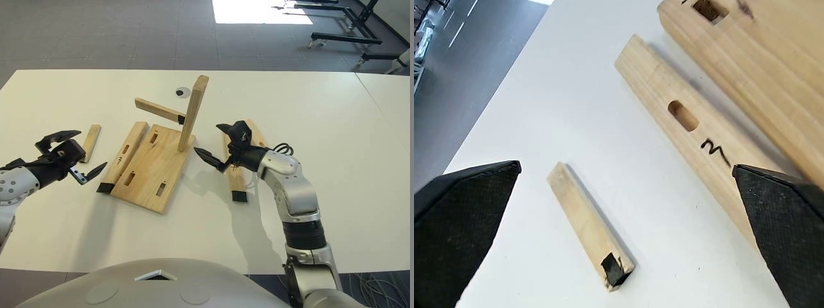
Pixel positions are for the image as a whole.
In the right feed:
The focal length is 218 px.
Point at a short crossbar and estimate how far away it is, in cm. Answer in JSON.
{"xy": [591, 226], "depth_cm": 18.6}
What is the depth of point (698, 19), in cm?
17.7
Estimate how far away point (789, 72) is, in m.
0.127
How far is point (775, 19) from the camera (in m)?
0.141
